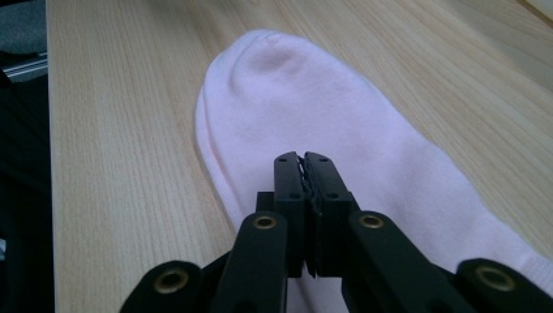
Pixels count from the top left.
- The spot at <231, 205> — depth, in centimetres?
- 11cm
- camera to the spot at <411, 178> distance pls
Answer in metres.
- 0.10m
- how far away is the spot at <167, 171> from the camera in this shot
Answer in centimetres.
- 12cm
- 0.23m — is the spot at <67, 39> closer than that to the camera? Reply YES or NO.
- YES
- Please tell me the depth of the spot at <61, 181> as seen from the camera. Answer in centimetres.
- 12cm
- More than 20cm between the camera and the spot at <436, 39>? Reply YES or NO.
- NO
